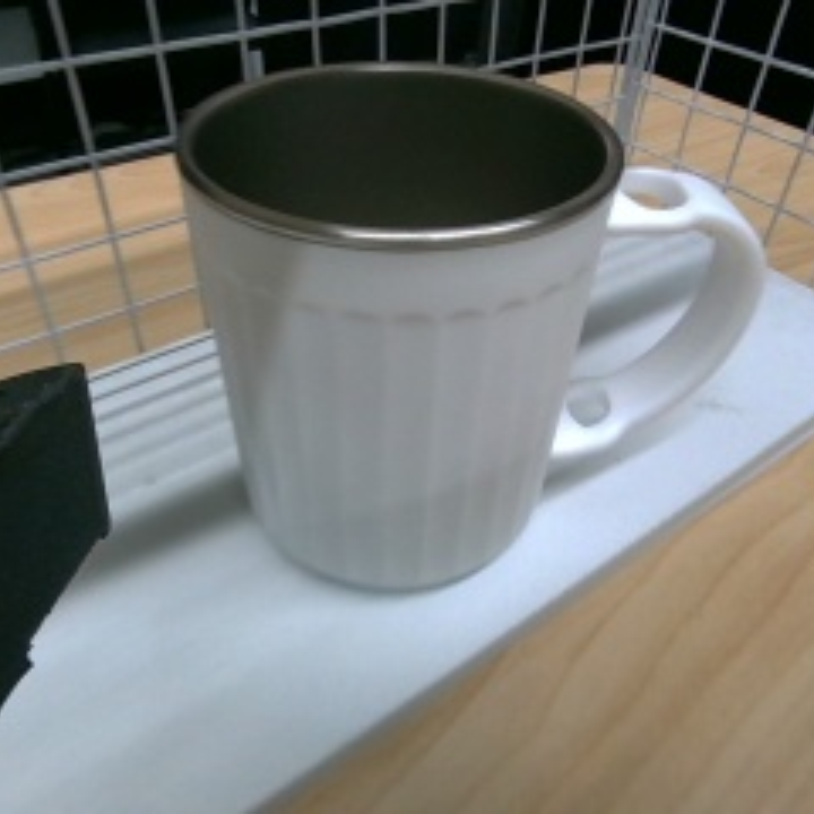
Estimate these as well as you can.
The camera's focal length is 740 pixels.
Query: Judging by the image, how wide do you think the mug is, in mm?
Result: The mug measures 124 mm across.
Query: Estimate the camera's range to the mug. (in mm)
Result: From the viewpoint of this photo, the mug is 124 mm away.
